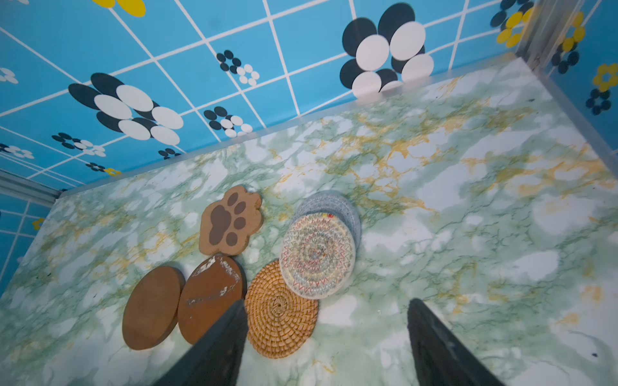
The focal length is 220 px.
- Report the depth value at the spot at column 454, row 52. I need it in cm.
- Its depth is about 36.9 centimeters.
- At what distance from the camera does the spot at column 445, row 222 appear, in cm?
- The spot at column 445, row 222 sits about 26.5 centimeters away.
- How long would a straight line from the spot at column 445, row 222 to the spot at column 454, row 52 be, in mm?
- The distance is about 286 millimeters.
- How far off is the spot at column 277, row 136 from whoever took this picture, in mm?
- Estimated at 424 millimeters.
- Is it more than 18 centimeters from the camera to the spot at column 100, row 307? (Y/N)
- Y
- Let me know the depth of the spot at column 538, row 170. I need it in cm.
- About 25.9 centimeters from the camera.
